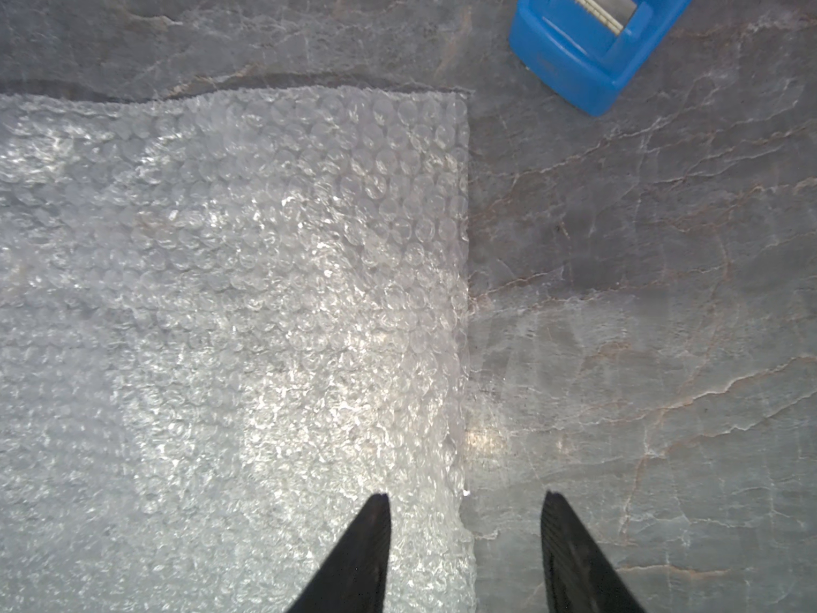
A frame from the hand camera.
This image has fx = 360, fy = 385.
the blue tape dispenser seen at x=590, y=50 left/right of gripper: Right.
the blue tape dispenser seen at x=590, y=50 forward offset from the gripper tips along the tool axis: 9.1 centimetres.
